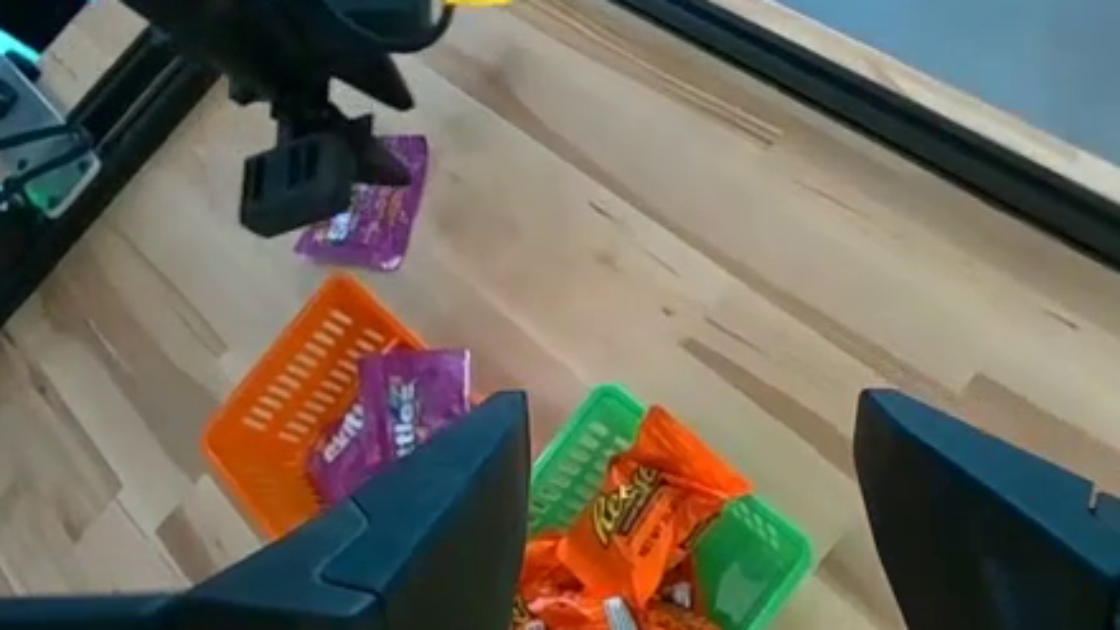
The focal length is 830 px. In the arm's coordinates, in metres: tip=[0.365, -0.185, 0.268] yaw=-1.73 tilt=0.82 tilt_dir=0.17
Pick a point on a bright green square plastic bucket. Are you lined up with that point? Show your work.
Bright green square plastic bucket: pixel (753, 552)
Spot straight below the gripper: (872, 575)
Offset right in the image ≈ -0.045 m
Offset up in the image ≈ 0.008 m
Image right, in the arm's axes = (cos(yaw), sin(yaw)) = (cos(-1.73), sin(-1.73)) = (-0.159, -0.987)
Image up, in the arm's axes = (-sin(yaw), cos(yaw)) = (0.987, -0.159)
Move = offset right · image right + offset up · image up = -0.045 · (-0.159, -0.987) + 0.008 · (0.987, -0.159) = (0.015, 0.043) m
New position = tip + move = (0.365, -0.185) + (0.015, 0.043) = (0.380, -0.142) m
Length of the move = √(0.015² + 0.043²) = 0.046 m
Lined up (within 0.02 m)? 0.046 ≥ 0.02, so no
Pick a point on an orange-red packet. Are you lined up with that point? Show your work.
Orange-red packet: pixel (661, 496)
Spot straight below the gripper: (872, 575)
Offset right in the image ≈ -0.072 m
Offset up in the image ≈ 0.027 m
Image right, in the arm's axes = (cos(yaw), sin(yaw)) = (cos(-1.73), sin(-1.73)) = (-0.159, -0.987)
Image up, in the arm's axes = (-sin(yaw), cos(yaw)) = (0.987, -0.159)
Move = offset right · image right + offset up · image up = -0.072 · (-0.159, -0.987) + 0.027 · (0.987, -0.159) = (0.038, 0.067) m
New position = tip + move = (0.365, -0.185) + (0.038, 0.067) = (0.403, -0.118) m
Length of the move = √(0.038² + 0.067²) = 0.077 m
Lined up (within 0.02 m)? 0.077 ≥ 0.02, so no
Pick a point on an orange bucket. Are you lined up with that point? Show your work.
Orange bucket: pixel (290, 400)
Spot straight below the gripper: (872, 575)
Offset right in the image ≈ -0.283 m
Offset up in the image ≈ 0.089 m
Image right, in the arm's axes = (cos(yaw), sin(yaw)) = (cos(-1.73), sin(-1.73)) = (-0.159, -0.987)
Image up, in the arm's axes = (-sin(yaw), cos(yaw)) = (0.987, -0.159)
Move = offset right · image right + offset up · image up = -0.283 · (-0.159, -0.987) + 0.089 · (0.987, -0.159) = (0.133, 0.265) m
New position = tip + move = (0.365, -0.185) + (0.133, 0.265) = (0.498, 0.080) m
Length of the move = √(0.133² + 0.265²) = 0.297 m
Lined up (within 0.02 m)? 0.297 ≥ 0.02, so no
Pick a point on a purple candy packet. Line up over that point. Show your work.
Purple candy packet: pixel (364, 240)
Spot straight below the gripper: (872, 575)
Offset right in the image ≈ -0.267 m
Offset up in the image ≈ 0.190 m
Image right, in the arm's axes = (cos(yaw), sin(yaw)) = (cos(-1.73), sin(-1.73)) = (-0.159, -0.987)
Image up, in the arm's axes = (-sin(yaw), cos(yaw)) = (0.987, -0.159)
Move = offset right · image right + offset up · image up = -0.267 · (-0.159, -0.987) + 0.190 · (0.987, -0.159) = (0.230, 0.233) m
New position = tip + move = (0.365, -0.185) + (0.230, 0.233) = (0.595, 0.048) m
Length of the move = √(0.230² + 0.233²) = 0.327 m
Lined up already (within 0.02 m)? 0.327 ≥ 0.02, so no
